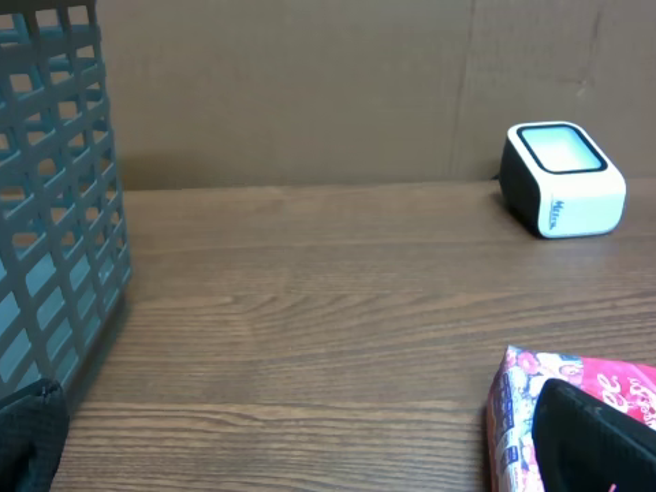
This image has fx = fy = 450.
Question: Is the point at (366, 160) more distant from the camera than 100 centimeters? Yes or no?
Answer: no

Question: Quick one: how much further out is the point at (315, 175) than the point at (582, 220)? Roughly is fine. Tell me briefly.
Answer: Close to 16 centimeters.

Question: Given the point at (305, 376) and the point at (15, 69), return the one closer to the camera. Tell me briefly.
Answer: The point at (15, 69) is the nearer one.

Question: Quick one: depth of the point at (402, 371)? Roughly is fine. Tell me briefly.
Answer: About 32 centimeters from the camera.

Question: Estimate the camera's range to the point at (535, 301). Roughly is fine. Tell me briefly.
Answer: Its depth is about 39 centimeters.

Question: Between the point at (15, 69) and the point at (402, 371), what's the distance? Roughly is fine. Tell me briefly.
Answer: About 29 centimeters.

